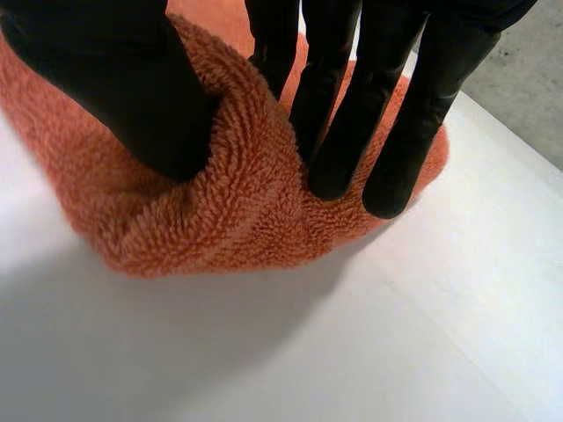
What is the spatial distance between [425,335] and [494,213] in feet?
0.564

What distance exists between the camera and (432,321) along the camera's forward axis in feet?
0.508

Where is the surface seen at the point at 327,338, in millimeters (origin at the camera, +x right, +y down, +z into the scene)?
(18, 47, 124)

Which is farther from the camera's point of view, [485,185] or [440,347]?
[485,185]

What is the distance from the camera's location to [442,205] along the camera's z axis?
9.24 inches

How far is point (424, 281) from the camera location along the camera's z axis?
0.169 meters

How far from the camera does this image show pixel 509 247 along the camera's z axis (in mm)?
242

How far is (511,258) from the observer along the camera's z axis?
23.3 cm

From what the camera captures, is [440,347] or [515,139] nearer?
[440,347]

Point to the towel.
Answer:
[230, 212]

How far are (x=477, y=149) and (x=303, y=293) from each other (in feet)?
1.080

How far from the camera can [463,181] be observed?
0.929ft

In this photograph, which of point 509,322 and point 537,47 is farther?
point 537,47

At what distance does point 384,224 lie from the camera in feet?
0.597

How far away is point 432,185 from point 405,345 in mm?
142

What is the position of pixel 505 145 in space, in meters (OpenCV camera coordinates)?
(0.302, -0.083, 0.457)

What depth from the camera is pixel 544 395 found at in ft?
0.521

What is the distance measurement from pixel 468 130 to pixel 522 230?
0.178 metres
